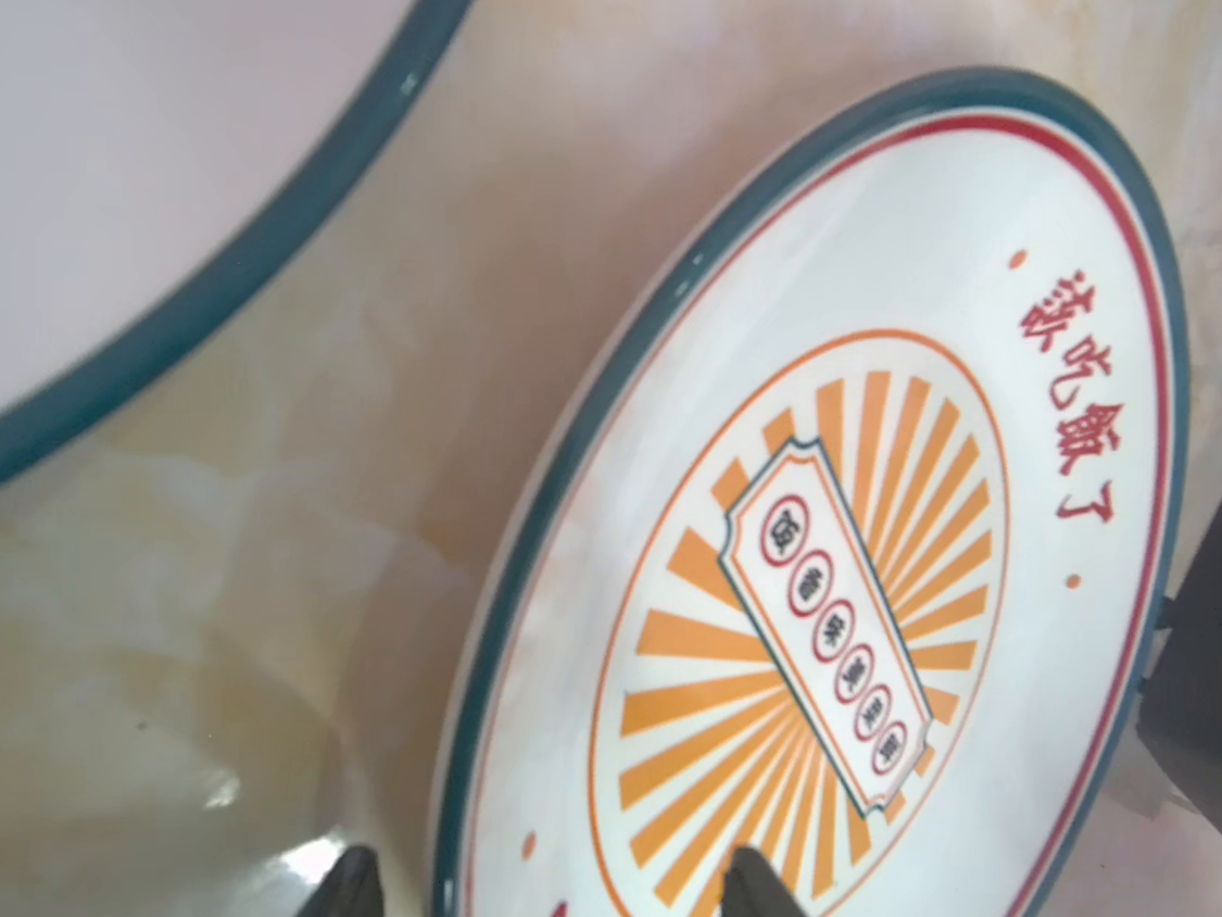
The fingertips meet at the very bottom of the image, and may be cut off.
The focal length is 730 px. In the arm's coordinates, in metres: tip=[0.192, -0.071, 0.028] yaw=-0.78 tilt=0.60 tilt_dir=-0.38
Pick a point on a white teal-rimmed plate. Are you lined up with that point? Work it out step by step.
White teal-rimmed plate: pixel (816, 617)
Going straight down, the gripper lands at: (501, 845)
Gap right in the picture ≈ 0.074 m
Gap up in the picture ≈ 0.012 m
Picture right, in the arm's axes = (cos(yaw), sin(yaw)) = (cos(-0.78), sin(-0.78)) = (0.711, -0.703)
Picture up, in the arm's axes = (-sin(yaw), cos(yaw)) = (0.703, 0.711)
Move = gap right × picture right + gap up × picture up = 0.074 × (0.711, -0.703) + 0.012 × (0.703, 0.711) = (0.061, -0.043) m
Goal = tip + move = (0.192, -0.071) + (0.061, -0.043) = (0.253, -0.114) m
Distance to move = √(0.061² + (-0.043)²) = 0.075 m
Lined up (within 0.02 m)? 0.075 ≥ 0.02, so no
